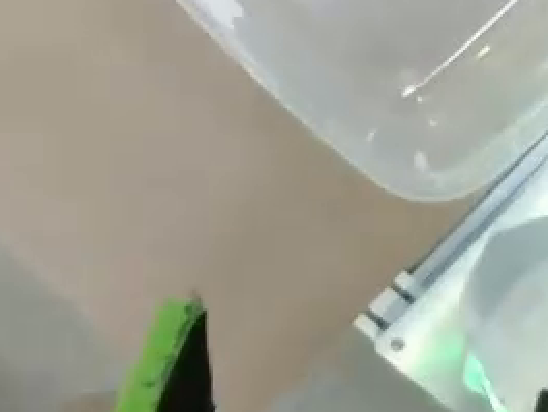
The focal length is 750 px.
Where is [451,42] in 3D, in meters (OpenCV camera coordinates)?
(0.092, -0.085, 0.375)

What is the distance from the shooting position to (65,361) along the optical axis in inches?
58.28

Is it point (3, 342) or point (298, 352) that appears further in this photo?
point (3, 342)

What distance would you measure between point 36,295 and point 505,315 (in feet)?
3.776

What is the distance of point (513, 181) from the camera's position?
525 mm

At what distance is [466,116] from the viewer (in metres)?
0.386

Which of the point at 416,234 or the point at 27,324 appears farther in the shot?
the point at 27,324

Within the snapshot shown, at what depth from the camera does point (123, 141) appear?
0.406 metres

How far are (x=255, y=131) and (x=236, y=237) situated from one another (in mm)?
60

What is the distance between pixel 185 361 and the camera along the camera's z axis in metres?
0.126

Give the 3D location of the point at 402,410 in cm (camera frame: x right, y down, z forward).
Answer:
(23.9, 39.7, 139.7)

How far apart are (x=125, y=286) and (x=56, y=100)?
0.113 m

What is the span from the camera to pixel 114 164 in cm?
41.0

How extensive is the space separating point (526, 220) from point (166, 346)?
45.2 centimetres

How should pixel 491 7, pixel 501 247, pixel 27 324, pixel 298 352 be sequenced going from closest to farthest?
1. pixel 491 7
2. pixel 298 352
3. pixel 501 247
4. pixel 27 324

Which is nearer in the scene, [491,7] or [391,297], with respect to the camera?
[491,7]

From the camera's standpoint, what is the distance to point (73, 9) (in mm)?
387

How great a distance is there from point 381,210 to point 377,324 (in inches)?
7.20

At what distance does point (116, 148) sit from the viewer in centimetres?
40.7

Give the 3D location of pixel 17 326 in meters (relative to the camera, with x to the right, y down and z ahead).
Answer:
(-0.527, 0.248, 1.469)

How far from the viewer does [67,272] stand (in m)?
0.431

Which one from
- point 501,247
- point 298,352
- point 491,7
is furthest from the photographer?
point 501,247

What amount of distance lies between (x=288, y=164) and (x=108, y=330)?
149 mm
